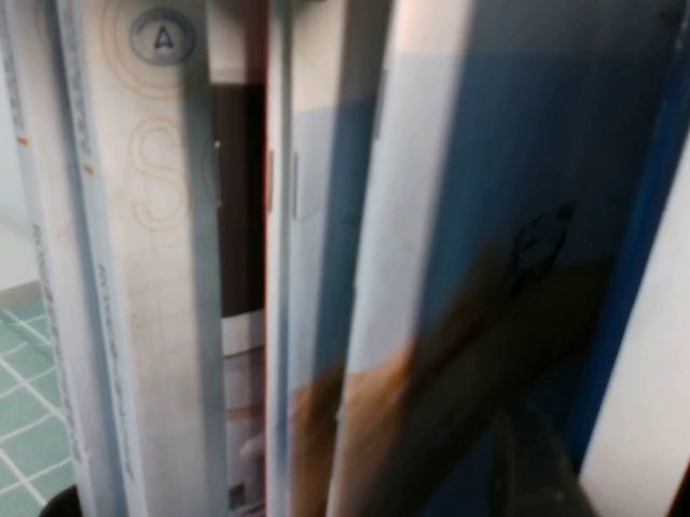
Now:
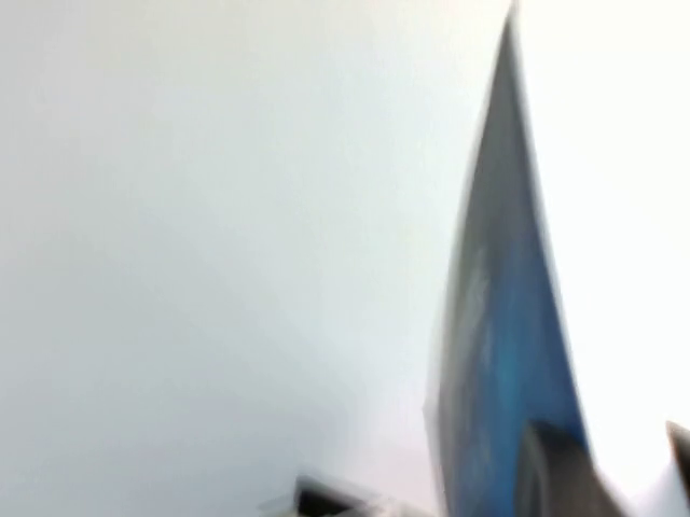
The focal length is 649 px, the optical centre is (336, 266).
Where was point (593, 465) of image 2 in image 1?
on the gripper
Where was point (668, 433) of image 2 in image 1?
on the gripper
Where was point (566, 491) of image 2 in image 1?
on the gripper
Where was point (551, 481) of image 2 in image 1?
on the gripper
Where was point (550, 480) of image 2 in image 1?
on the gripper
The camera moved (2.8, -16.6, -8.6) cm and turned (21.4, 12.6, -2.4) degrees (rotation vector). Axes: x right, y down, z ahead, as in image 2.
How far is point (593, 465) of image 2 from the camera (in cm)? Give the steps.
Same point in image 1: it moves with the camera, so can't triangulate
Depth by eye ~ 8.9 cm
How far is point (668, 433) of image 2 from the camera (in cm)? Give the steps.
Same point in image 1: it moves with the camera, so can't triangulate
Depth by eye ~ 10.2 cm
